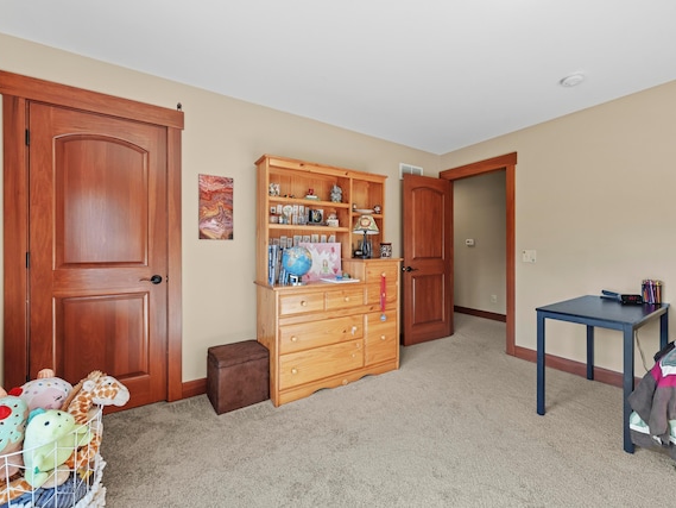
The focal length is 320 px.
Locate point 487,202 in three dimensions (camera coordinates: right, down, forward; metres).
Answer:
(2.52, -0.86, 5.21)

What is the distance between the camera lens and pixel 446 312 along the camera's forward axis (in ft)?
13.9

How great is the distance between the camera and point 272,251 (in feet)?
8.78

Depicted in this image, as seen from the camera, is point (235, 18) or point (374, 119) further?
point (374, 119)

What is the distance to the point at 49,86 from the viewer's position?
7.00ft

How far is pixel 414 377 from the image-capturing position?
9.51 ft

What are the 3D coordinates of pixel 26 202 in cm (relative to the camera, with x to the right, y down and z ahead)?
(-200, -33, 209)

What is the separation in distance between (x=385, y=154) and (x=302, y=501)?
11.3 ft

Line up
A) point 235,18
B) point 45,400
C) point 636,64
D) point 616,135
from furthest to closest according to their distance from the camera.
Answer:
point 616,135
point 636,64
point 235,18
point 45,400

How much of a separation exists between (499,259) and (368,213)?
2.92 m

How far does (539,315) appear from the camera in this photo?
2.24 metres

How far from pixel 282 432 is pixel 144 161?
7.25 feet

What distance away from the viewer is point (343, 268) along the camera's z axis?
3.19m

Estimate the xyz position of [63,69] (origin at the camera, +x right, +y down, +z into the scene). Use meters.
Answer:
(-1.85, -1.24, 2.19)

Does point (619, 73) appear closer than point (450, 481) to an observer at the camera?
No

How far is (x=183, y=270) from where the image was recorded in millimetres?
2580

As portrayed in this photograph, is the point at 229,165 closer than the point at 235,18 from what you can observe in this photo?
No

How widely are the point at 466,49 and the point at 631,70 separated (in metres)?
1.33

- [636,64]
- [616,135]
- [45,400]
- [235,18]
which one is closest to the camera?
[45,400]

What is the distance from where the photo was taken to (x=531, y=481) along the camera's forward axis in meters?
1.59

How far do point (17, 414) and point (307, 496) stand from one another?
4.05 ft

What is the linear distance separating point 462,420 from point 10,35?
12.7ft

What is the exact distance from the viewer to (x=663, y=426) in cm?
158
